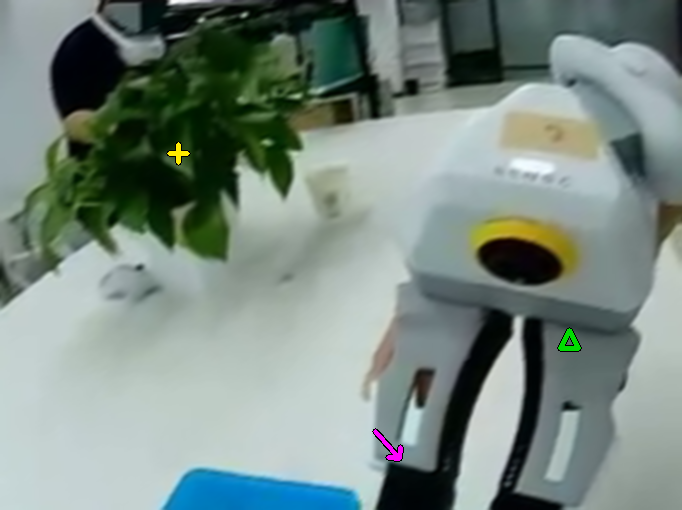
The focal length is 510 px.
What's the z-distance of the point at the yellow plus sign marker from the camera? 0.506 metres
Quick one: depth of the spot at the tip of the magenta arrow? 0.152 metres
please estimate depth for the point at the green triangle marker 0.151 metres
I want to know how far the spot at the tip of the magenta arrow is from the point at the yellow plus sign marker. 0.437 metres
